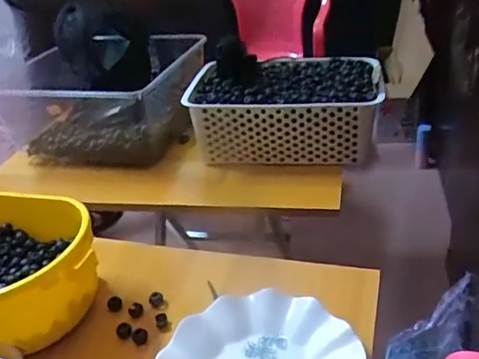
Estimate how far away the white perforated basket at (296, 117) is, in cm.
83.7
